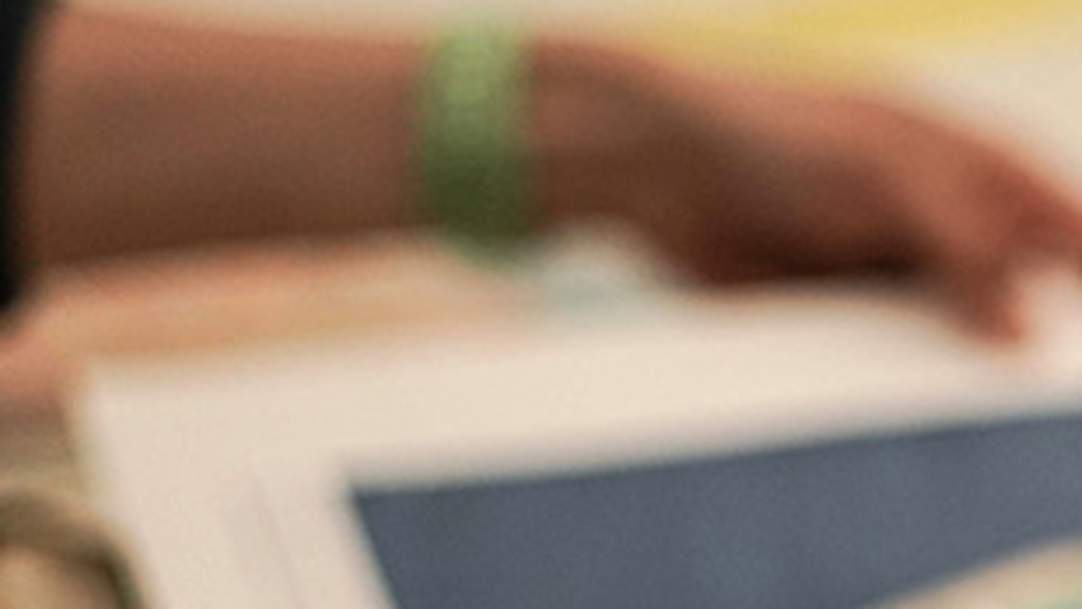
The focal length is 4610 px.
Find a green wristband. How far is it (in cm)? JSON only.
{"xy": [474, 134], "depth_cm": 117.3}
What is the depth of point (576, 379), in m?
1.174
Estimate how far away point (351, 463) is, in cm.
113.3
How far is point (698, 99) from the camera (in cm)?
119.2
